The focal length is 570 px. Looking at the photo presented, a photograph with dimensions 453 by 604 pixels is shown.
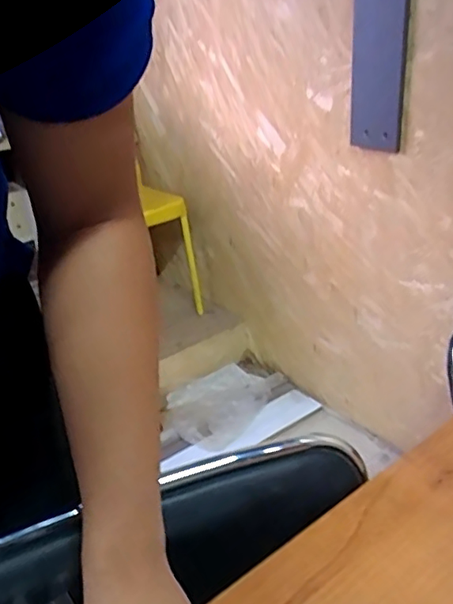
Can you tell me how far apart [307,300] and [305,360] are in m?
0.204

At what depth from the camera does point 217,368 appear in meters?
1.898

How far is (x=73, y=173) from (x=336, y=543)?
0.372 meters

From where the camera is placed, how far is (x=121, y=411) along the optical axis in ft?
1.226

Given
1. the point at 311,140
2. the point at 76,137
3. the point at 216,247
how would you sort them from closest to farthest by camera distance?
the point at 76,137, the point at 311,140, the point at 216,247

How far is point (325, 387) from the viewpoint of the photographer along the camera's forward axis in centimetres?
167.7

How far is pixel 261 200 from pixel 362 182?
367 mm

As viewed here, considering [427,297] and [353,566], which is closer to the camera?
[353,566]

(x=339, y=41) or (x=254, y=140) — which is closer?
(x=339, y=41)

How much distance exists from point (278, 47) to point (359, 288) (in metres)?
0.599

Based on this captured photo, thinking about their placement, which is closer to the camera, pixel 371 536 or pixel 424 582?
pixel 424 582

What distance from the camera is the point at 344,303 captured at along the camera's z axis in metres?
1.507

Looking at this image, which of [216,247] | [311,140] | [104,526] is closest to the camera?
[104,526]

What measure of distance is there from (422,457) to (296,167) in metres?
0.995

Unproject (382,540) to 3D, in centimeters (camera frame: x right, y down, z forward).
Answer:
(13.7, 21.0, 47.9)

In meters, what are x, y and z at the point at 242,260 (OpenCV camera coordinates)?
(0.051, -0.125, 1.780)

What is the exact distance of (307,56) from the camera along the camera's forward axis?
129.6 centimetres

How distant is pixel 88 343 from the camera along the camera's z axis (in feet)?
1.283

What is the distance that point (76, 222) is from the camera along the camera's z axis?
400 mm

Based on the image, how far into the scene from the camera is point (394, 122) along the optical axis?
3.826 feet

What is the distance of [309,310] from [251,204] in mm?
344

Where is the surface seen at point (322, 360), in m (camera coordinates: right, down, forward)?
(0.282, 0.173, 1.649)

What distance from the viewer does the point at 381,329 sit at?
1.432 meters
